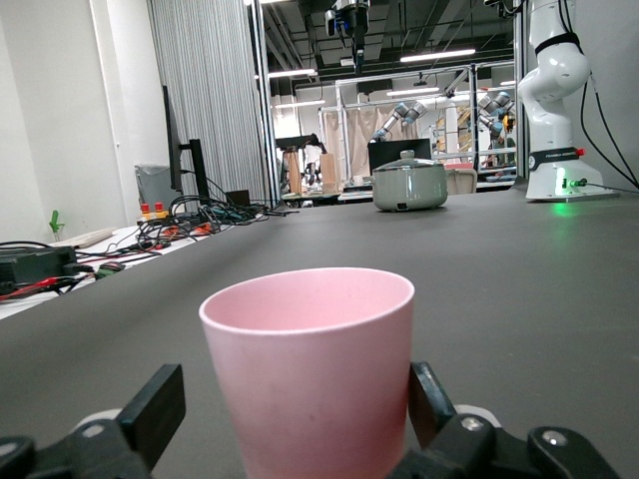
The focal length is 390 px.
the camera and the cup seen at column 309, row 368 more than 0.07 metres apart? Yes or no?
Yes

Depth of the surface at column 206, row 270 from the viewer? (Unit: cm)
Approximately 60.7 centimetres.

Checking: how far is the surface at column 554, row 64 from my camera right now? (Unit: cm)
About 101.0 centimetres.

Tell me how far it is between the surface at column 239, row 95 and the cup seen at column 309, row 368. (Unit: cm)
Just about 316.4 centimetres.

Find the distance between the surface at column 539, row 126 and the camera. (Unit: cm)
Close to 110.4 centimetres.

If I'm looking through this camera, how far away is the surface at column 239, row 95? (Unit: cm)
It's 297.6 centimetres away.

